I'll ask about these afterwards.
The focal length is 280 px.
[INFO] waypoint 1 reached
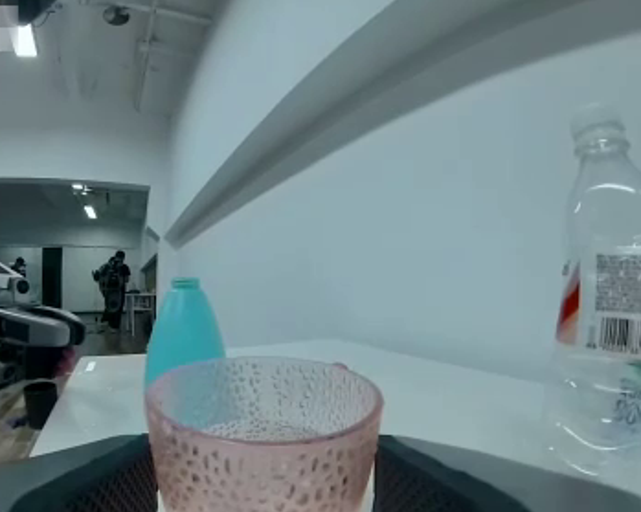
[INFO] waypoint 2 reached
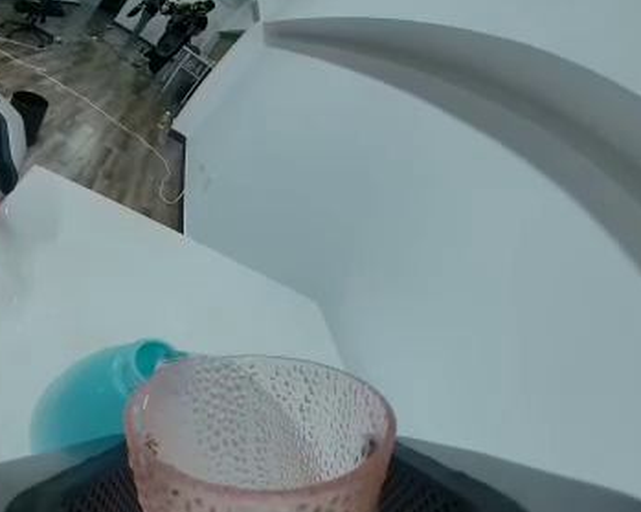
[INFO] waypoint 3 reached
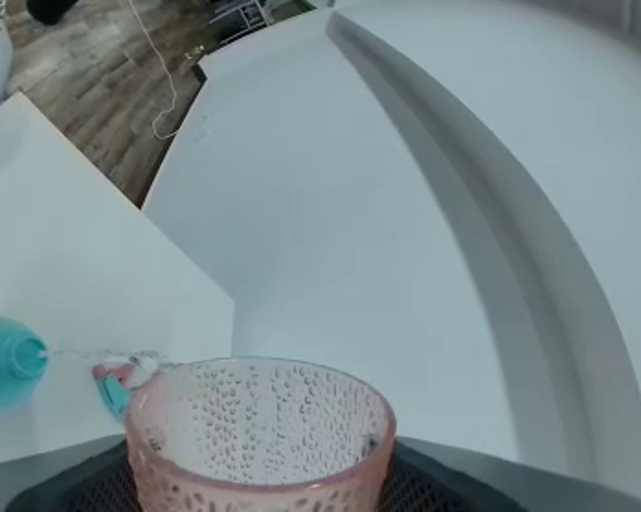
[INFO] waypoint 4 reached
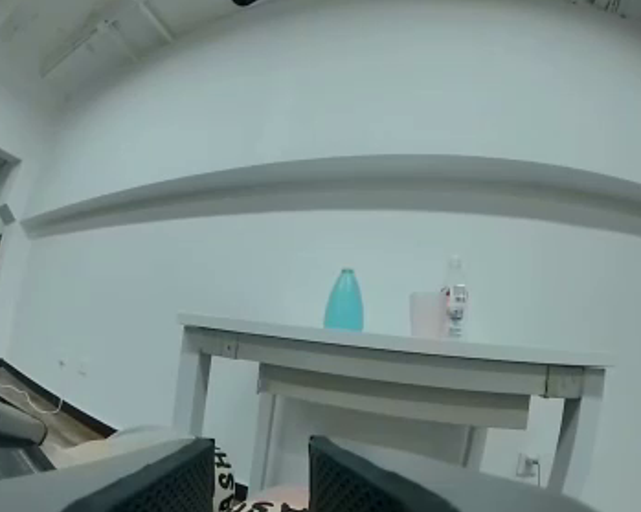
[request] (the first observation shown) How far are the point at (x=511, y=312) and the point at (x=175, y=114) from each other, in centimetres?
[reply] 354.0 cm
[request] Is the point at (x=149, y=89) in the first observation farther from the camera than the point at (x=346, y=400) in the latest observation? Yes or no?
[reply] yes
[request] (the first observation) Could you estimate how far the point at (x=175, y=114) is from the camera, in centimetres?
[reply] 282.8 cm
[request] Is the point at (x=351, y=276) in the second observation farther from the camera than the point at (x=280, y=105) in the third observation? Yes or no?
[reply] no
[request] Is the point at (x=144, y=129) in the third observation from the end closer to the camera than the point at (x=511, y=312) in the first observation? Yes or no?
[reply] no
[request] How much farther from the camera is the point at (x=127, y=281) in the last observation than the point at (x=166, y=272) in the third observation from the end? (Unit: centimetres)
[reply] 102.4 cm
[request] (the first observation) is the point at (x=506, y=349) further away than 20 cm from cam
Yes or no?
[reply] yes
